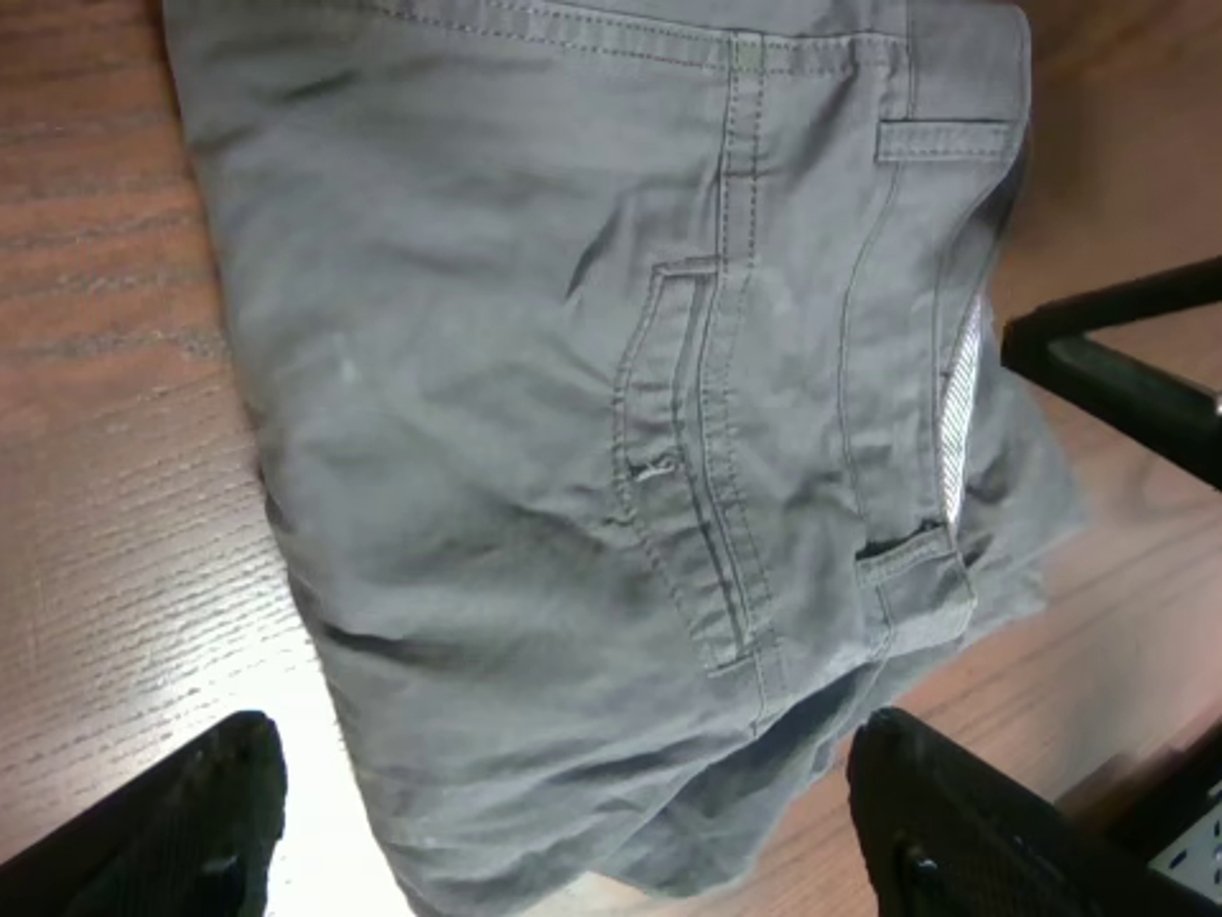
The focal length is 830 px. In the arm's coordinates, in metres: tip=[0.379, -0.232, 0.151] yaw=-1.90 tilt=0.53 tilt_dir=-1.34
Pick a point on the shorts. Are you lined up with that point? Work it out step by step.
Shorts: at (617, 436)
Spot straight below the gripper: (327, 497)
Error right in the picture ~ 0.086 m
Error up in the picture ~ 0.012 m
Picture right, in the arm's axes = (cos(yaw), sin(yaw)) = (cos(-1.90), sin(-1.90)) = (-0.323, -0.946)
Picture up, in the arm's axes = (-sin(yaw), cos(yaw)) = (0.946, -0.323)
Move = error right * picture right + error up * picture up = 0.086 * (-0.323, -0.946) + 0.012 * (0.946, -0.323) = (-0.016, -0.085) m
Target = tip + move = (0.379, -0.232) + (-0.016, -0.085) = (0.363, -0.317) m
Length of the move = sqrt((-0.016)**2 + (-0.085)**2) = 0.086 m
Lined up (within 0.02 m)? 0.086 >= 0.02, so no
